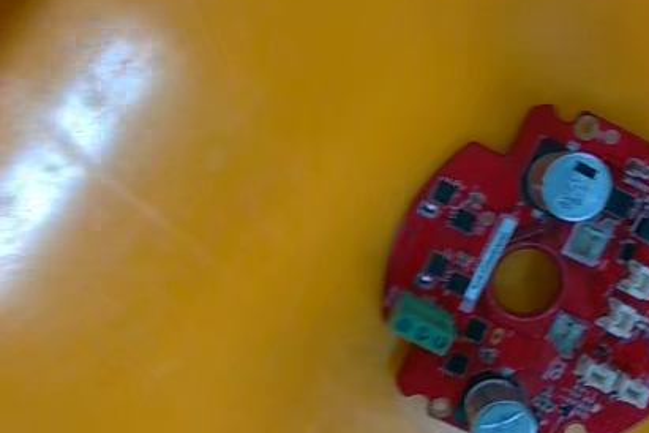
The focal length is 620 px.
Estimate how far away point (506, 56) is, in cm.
15.5
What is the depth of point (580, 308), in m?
0.165
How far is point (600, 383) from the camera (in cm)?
16.3
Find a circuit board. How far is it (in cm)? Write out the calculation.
Position in the image: (632, 304)
Opposite edges: (507, 379), (630, 133)
Span in the image = √((630 − 507)² + (379 − 133)²) = 275 px
Actual span ≈ 7.2 cm
Distance = focal length × actual span ÷ span in the image = 620 × 7.2 ÷ 275 = 16.2 cm
